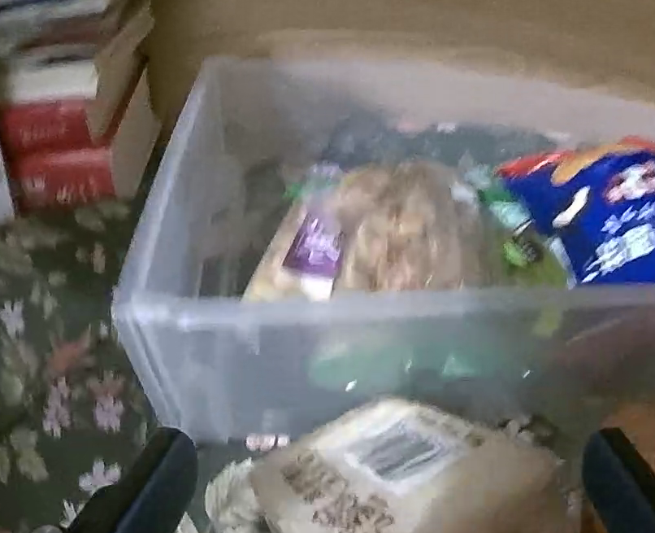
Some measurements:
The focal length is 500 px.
Camera distance of point (76,385)?
A: 2.2 inches B: 1.2 inches C: 3.9 inches D: 7.0 inches
D
Camera distance of point (241,101)?
A: 9.5 inches B: 6.2 inches
A
Camera distance of point (448,246)?
A: 8.6 inches B: 5.9 inches
B
Camera distance of point (252,377)?
A: 5.3 inches B: 8.8 inches C: 3.2 inches D: 1.9 inches
A
Camera distance of point (370,368)?
A: 3.0 inches B: 18.1 inches C: 5.4 inches D: 9.9 inches
C
Camera distance of point (234,285)?
A: 39.8 inches B: 14.4 inches C: 8.7 inches D: 24.0 inches
C
At what distance from the camera does point (137,50) appear?
A: 6.6 inches B: 18.0 inches C: 10.9 inches
C
How far is point (448,246) located from point (252,377)?
A: 1.7 inches B: 2.8 inches
B
